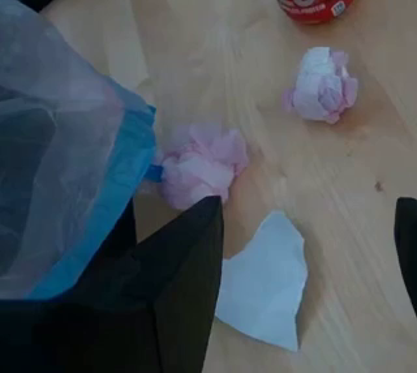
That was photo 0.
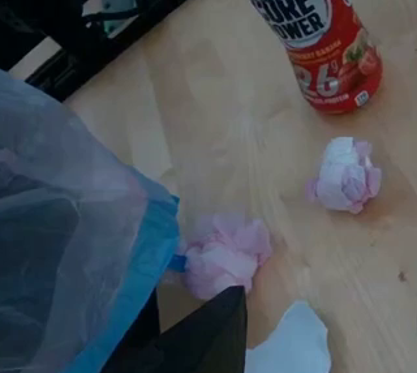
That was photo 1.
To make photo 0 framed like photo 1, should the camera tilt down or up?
Up.
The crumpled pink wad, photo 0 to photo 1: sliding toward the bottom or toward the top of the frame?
Toward the bottom.
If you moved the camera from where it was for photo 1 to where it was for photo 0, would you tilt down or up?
Down.
